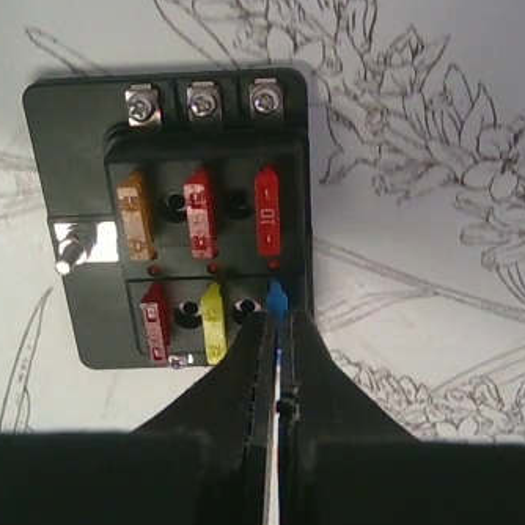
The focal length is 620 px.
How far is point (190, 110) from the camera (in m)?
0.150
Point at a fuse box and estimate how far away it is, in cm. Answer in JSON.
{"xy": [176, 176], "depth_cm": 14.7}
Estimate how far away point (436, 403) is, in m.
0.198
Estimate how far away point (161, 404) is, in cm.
19.9
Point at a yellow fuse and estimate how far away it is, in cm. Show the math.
Location: (131, 195)
Edge pixels: (127, 178), (144, 260)
Span in pixels = √((144 - 127)² + (260 - 178)²) = 84 px
Actual span ≈ 2.1 cm
Depth = focal length × actual span / span in pixels = 620 × 2.1 / 84 = 15.5 cm
